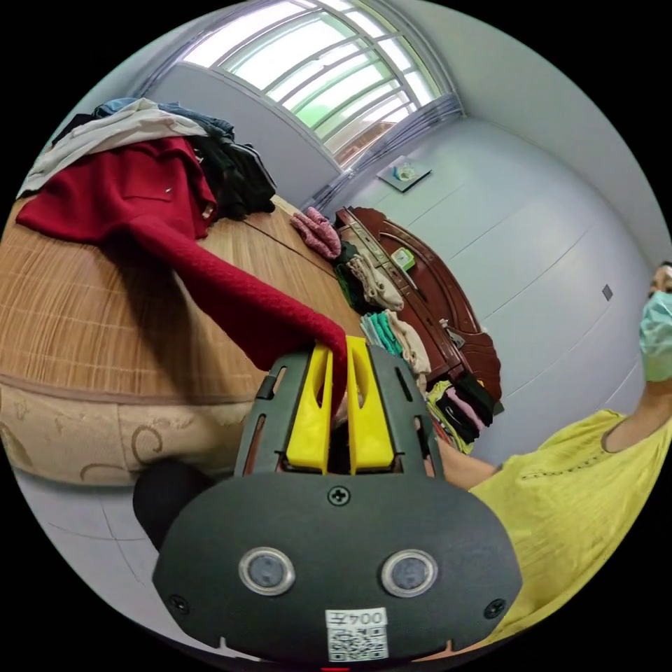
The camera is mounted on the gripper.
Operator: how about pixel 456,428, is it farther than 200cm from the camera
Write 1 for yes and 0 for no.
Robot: 0
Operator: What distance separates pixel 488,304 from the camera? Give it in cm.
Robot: I'd say 151.4cm.
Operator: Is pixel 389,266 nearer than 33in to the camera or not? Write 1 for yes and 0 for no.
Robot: 0
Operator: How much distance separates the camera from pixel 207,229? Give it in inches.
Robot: The camera is 20.6in from pixel 207,229.
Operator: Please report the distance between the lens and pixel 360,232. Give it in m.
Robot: 2.090m, roughly.
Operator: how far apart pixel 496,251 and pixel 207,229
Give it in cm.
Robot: Best guess: 224.5cm.
